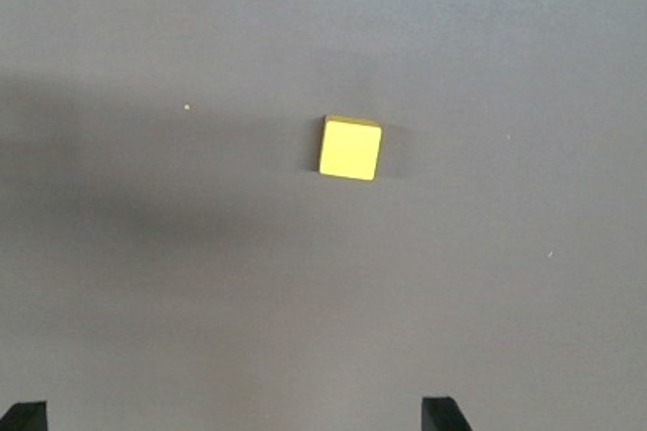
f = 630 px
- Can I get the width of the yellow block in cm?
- 5 centimetres.
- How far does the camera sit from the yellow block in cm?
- 57 centimetres.
